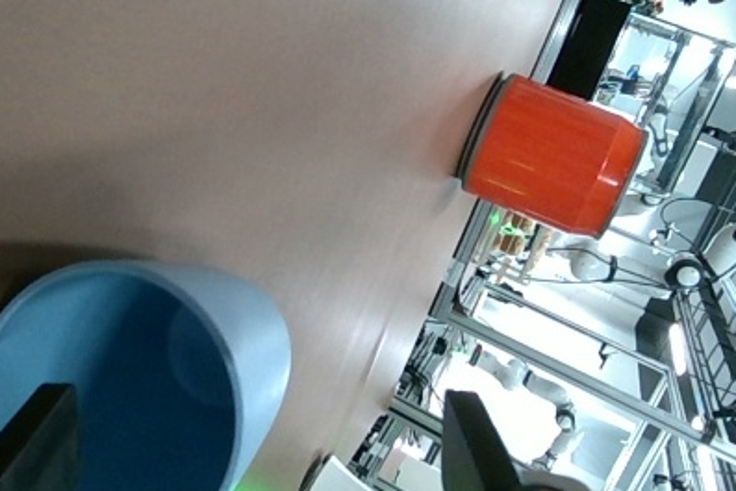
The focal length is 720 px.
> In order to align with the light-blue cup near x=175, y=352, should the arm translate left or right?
Left.
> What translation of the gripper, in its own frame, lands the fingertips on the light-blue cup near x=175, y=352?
Left: 41 millimetres; down: 21 millimetres; forward: 115 millimetres.
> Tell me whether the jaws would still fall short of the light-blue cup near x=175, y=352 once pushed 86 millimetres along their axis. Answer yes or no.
Yes.
